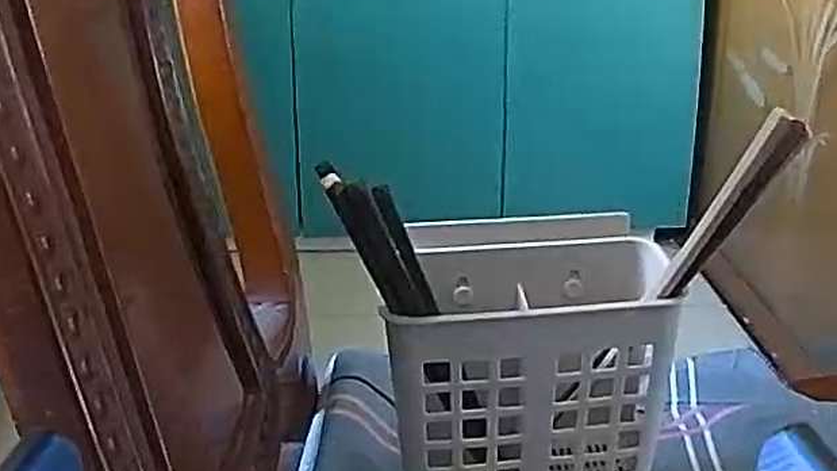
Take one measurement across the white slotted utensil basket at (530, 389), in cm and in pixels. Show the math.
True span ≈ 13.0 cm
Edges: (395, 393), (665, 379)
Span in pixels = √((665 - 395)² + (393 - 379)²) = 270 px
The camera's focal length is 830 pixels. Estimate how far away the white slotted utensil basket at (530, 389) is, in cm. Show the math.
Depth = focal length × true span / span in pixels = 830 × 13.0 / 270 = 40.0 cm
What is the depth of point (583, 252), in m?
0.427
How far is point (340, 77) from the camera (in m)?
1.612
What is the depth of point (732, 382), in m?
0.521
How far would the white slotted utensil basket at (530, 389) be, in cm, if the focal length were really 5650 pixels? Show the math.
Depth = focal length × true span / span in pixels = 5650 × 13.0 / 270 = 272.0 cm
